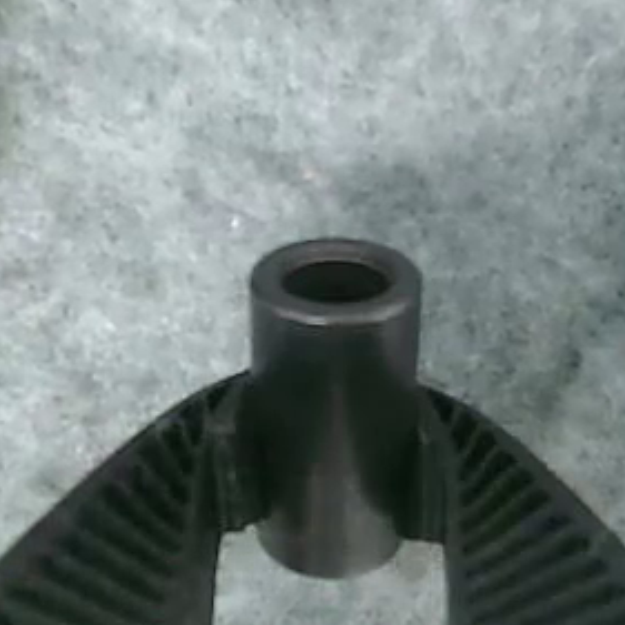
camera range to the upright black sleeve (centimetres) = 10.7
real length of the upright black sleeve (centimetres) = 4.0
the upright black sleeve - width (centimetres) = 1.9
